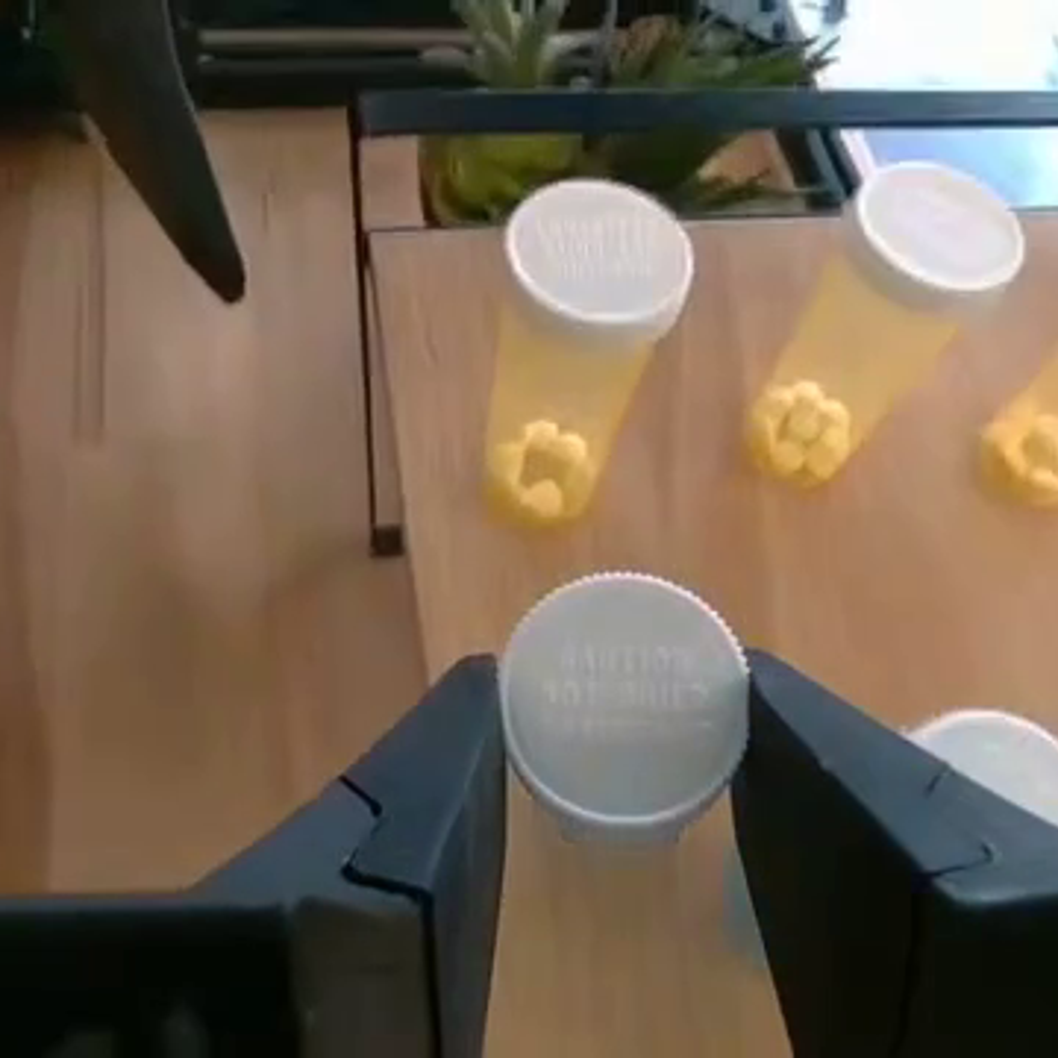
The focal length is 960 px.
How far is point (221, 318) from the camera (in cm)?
36.7
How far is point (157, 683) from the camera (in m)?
0.300
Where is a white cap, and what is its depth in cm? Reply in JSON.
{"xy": [624, 662], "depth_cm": 9.8}
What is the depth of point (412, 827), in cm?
6.6
